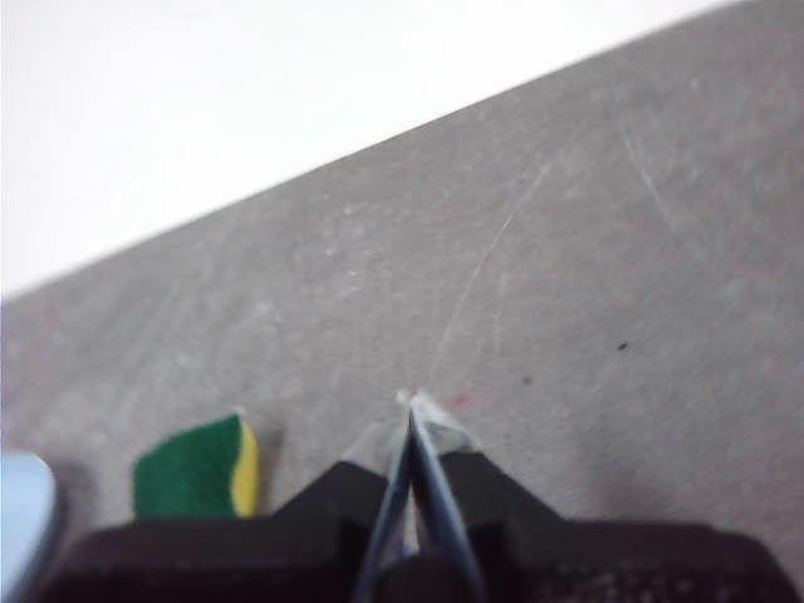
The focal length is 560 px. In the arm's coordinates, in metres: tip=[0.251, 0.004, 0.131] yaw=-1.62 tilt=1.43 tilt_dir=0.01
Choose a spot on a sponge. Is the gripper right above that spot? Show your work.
Sponge: pixel (199, 469)
Spot straight below the gripper: below the picture
Error right in the picture ≈ -0.149 m
Error up in the picture ≈ 0.108 m
Picture right, in the arm's axes = (cos(yaw), sin(yaw)) = (cos(-1.62), sin(-1.62)) = (-0.049, -0.999)
Picture up, in the arm's axes = (-sin(yaw), cos(yaw)) = (0.999, -0.049)
Move = error right × picture right + error up × picture up = -0.149 × (-0.049, -0.999) + 0.108 × (0.999, -0.049) = (0.115, 0.144) m
Goal = tip + move = (0.251, 0.004) + (0.115, 0.144) = (0.366, 0.148) m
Length of the move = √(0.115² + 0.144²) = 0.184 m
Lined up (within 0.02 m)? 0.184 ≥ 0.02, so no
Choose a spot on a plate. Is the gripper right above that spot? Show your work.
Plate: pixel (23, 515)
Spot straight below the gripper: below the picture
Error right in the picture ≈ -0.316 m
Error up in the picture ≈ 0.148 m
Picture right, in the arm's axes = (cos(yaw), sin(yaw)) = (cos(-1.62), sin(-1.62)) = (-0.049, -0.999)
Picture up, in the arm's axes = (-sin(yaw), cos(yaw)) = (0.999, -0.049)
Move = error right × picture right + error up × picture up = -0.316 × (-0.049, -0.999) + 0.148 × (0.999, -0.049) = (0.163, 0.308) m
Goal = tip + move = (0.251, 0.004) + (0.163, 0.308) = (0.414, 0.312) m
Length of the move = √(0.163² + 0.308²) = 0.348 m
Lined up (within 0.02 m)? 0.348 ≥ 0.02, so no
